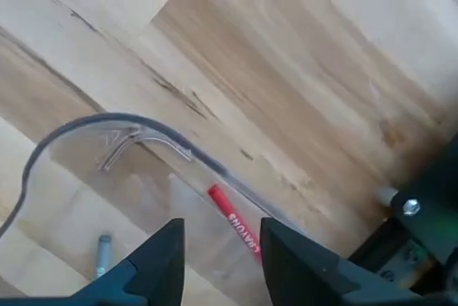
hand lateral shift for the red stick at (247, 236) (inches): 1.0 right
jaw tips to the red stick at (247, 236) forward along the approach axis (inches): 3.7
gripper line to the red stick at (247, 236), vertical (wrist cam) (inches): 2.3 down
